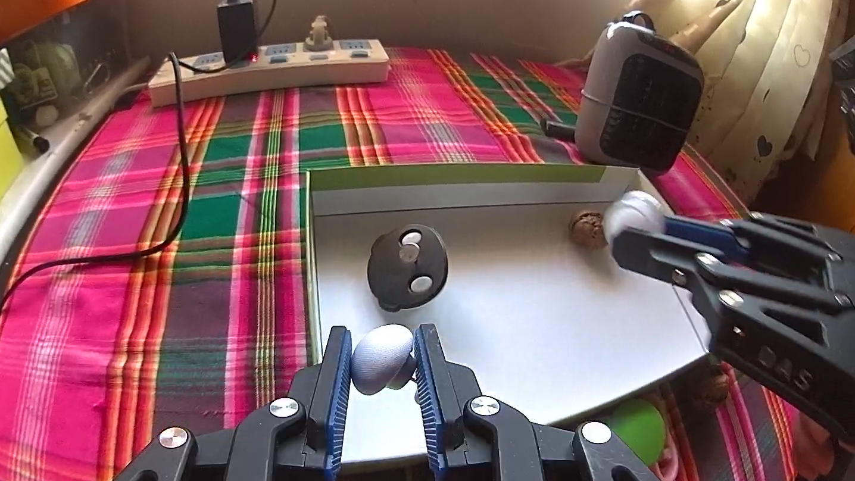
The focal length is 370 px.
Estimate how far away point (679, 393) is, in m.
0.145
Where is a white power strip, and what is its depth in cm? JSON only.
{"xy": [274, 71], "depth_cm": 31.8}
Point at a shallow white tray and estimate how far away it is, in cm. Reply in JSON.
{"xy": [530, 333], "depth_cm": 17.1}
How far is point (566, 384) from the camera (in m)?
0.152
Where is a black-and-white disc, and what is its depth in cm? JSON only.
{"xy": [408, 268], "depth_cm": 16.9}
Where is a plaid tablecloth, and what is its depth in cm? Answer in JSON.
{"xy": [155, 291], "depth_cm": 17.3}
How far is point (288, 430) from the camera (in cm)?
7.3
